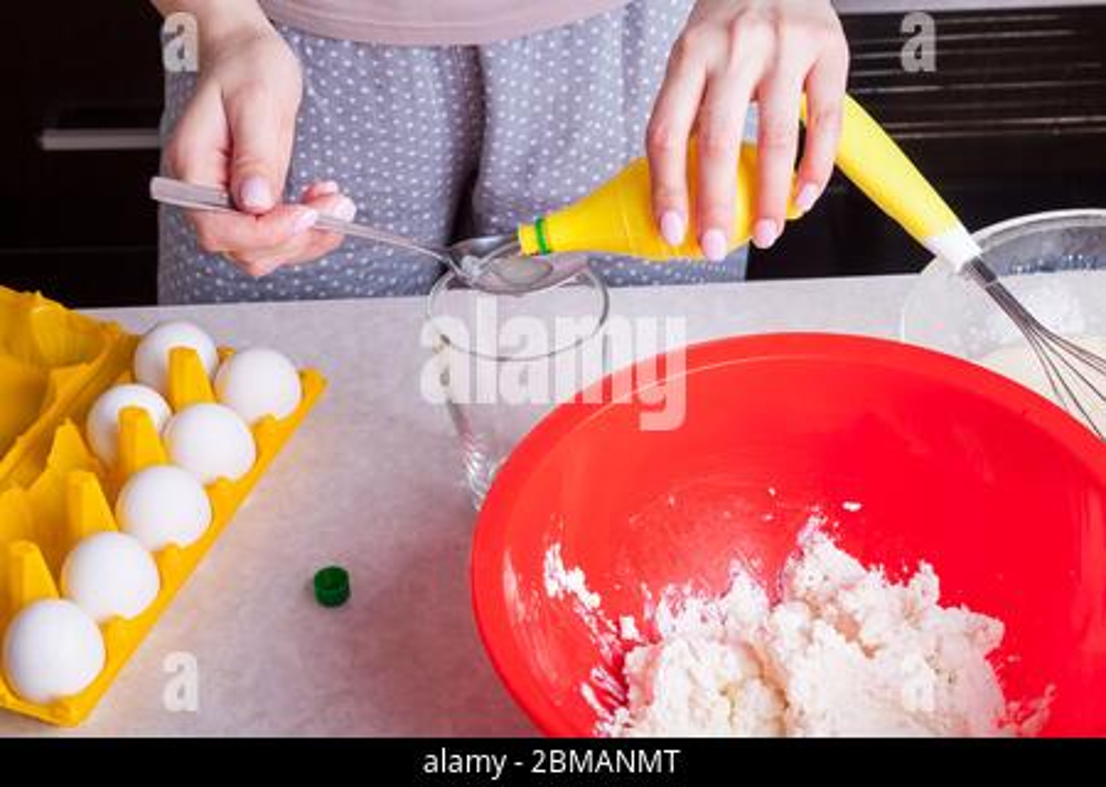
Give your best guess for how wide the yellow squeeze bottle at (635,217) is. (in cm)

4.1

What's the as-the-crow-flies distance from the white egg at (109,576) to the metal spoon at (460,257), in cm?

21.3

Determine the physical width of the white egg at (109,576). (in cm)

4.3

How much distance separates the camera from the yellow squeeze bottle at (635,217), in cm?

93.0

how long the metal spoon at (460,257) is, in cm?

19.6

